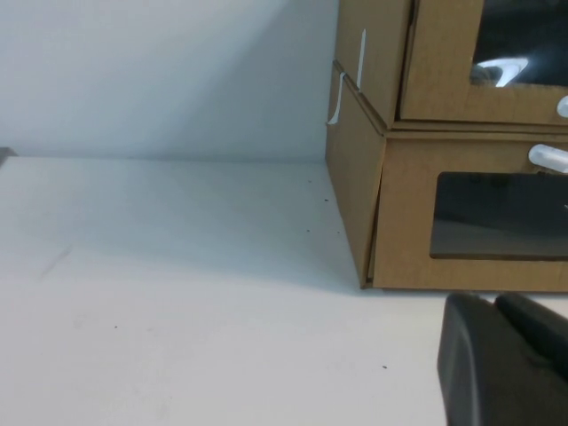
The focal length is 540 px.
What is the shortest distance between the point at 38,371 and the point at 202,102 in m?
0.401

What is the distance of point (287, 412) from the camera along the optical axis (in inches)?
12.76

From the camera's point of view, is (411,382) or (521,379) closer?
(521,379)

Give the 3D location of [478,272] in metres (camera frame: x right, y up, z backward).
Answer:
(0.163, -0.043, -0.440)

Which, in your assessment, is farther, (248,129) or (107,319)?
(248,129)

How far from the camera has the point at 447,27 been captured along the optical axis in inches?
13.85

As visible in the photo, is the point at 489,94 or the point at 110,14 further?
the point at 110,14

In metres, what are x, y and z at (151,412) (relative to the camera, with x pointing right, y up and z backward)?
(-0.075, -0.115, -0.322)

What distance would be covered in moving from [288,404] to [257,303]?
0.338ft

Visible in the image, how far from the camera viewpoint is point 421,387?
0.345m

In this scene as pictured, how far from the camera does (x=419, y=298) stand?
0.437 meters

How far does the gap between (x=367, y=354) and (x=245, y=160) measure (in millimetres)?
384

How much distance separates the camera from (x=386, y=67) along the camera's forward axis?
15.47 inches

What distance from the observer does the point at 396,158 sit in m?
0.392

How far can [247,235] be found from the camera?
52.0 cm

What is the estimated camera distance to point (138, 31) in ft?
2.046

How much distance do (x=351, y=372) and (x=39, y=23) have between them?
522 mm

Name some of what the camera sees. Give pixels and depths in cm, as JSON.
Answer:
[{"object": "white table", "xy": [178, 294], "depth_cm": 42.5}]
